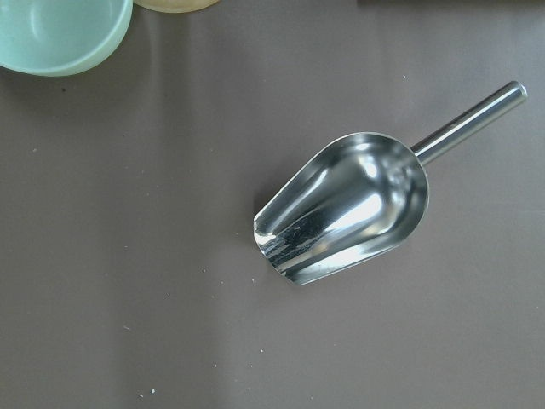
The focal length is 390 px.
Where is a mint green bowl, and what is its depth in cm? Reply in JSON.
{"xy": [60, 35], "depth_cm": 33.6}
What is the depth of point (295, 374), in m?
0.35
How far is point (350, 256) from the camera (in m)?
0.33
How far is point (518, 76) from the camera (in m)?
0.35
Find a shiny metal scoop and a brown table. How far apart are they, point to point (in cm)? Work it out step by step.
Shiny metal scoop: at (345, 209), depth ~ 32.3 cm
Brown table: at (129, 282), depth ~ 34.5 cm
Offset in the image plane ~ 19.6 cm
Depth offset = 34.5 - 32.3 = 2.2 cm
Distance = sqrt(offset in the image plane**2 + depth offset**2) = sqrt(19.6**2 + 2.2**2) = 19.7 cm
